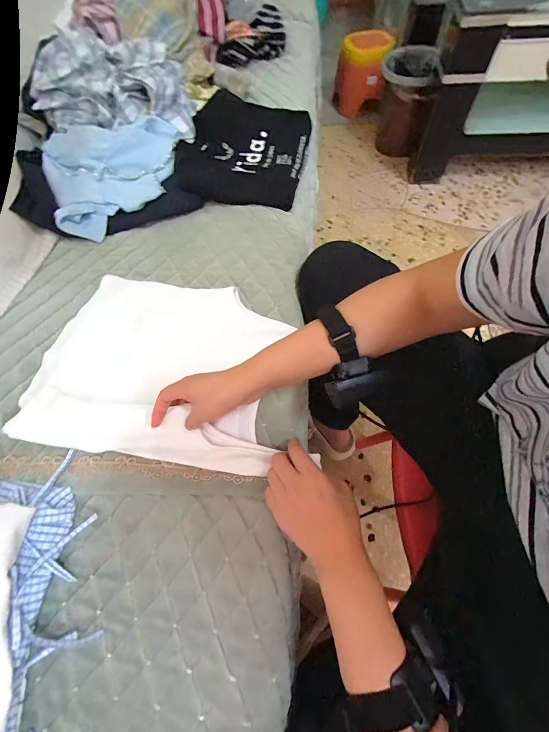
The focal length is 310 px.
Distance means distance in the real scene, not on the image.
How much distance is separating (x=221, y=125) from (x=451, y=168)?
1.095 m

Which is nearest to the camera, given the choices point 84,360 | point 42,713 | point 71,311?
point 42,713

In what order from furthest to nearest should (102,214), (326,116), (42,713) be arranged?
1. (326,116)
2. (102,214)
3. (42,713)

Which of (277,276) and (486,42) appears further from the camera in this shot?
(486,42)

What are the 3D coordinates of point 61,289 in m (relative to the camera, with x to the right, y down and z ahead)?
(-0.371, -0.134, 0.538)

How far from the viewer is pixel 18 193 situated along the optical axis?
1.868 ft

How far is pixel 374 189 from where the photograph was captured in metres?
1.288

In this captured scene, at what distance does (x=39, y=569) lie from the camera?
0.332 m

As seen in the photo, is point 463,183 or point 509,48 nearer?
point 509,48

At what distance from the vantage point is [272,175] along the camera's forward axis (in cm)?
64.1

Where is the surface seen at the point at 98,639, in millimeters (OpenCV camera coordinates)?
(-185, 287, 323)

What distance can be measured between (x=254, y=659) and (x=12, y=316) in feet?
1.981

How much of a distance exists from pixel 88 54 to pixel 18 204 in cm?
34.1

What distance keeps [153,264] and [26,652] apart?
532mm

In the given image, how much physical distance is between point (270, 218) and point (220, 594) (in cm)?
59.5

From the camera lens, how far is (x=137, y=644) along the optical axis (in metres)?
0.318

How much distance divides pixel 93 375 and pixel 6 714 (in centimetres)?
35.2

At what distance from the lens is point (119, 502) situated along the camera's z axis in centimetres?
38.7

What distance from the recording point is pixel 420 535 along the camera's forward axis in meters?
0.476

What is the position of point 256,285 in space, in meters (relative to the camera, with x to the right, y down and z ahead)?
(-0.031, -0.137, 0.524)

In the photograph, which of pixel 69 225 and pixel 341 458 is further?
pixel 341 458

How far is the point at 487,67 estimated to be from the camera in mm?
921

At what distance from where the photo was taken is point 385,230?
1.183m
